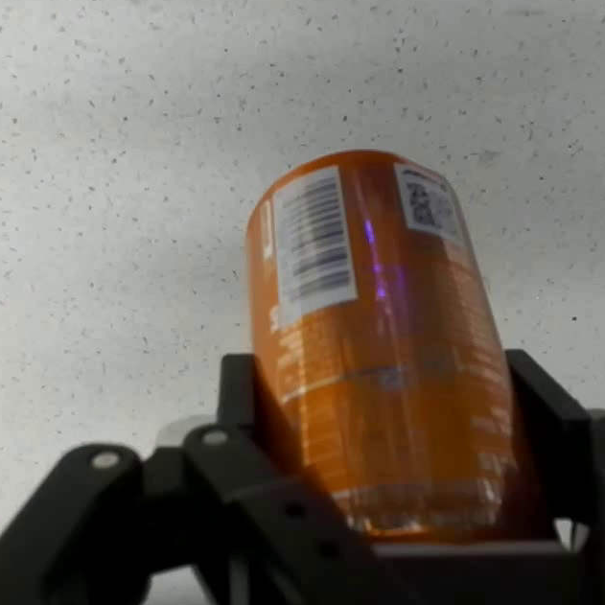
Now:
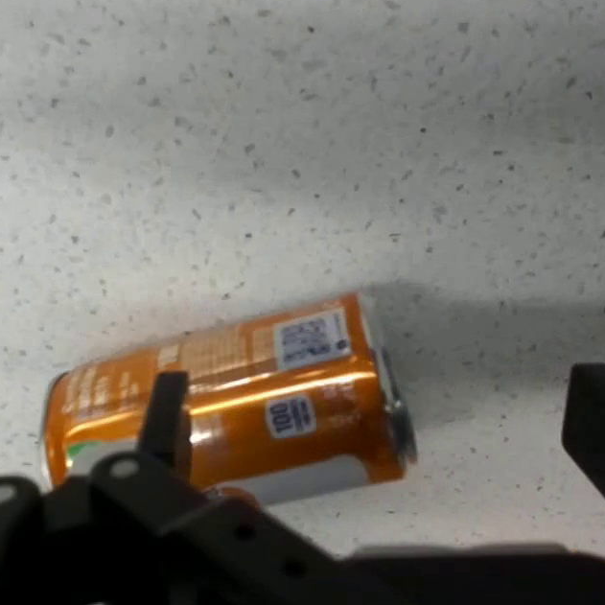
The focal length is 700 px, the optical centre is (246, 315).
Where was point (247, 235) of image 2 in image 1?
[125, 118]
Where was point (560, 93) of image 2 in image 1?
[304, 28]
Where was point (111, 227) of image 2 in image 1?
[38, 113]
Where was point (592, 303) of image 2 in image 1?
hidden
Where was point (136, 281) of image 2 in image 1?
[55, 150]
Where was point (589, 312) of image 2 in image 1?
hidden
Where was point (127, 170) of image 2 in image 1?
[46, 74]
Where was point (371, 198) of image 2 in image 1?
[200, 94]
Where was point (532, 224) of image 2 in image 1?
[300, 112]
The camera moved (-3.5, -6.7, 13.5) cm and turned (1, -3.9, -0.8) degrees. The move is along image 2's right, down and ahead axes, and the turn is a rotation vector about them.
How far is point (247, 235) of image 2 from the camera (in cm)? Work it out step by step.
Same point in image 1: (125, 118)
Lens distortion: small
Without the rotation = (125, 118) rotated by (-1, 3.9, 0.8) degrees = (177, 132)
Shift in y = 132 - 235 = -103 px
Pixels from centre = 132 - 315 = -183 px
Depth = (focal length · move down - pixels from centre · move ahead) / shift = (700 · (-6.7) - (-183) · 13.5) / (-103) = (-4690 - (-2470.5)) / (-103) = -2219.5 / (-103) = 21.5 cm
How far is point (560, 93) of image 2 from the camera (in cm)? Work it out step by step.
Same point in image 1: (304, 28)
Lens distortion: small
Without the rotation = (304, 28) rotated by (-1, 3.9, 0.8) degrees = (356, 41)
Shift in x = 356 - 560 = -204 px
Pixels from centre = 356 - 246 = 110 px
Depth = (focal length · move right - pixels from centre · move ahead) / shift = (700 · (-3.5) - 110 · 13.5) / (-204) = (-2450 - 1485) / (-204) = -3935 / (-204) = 19.3 cm
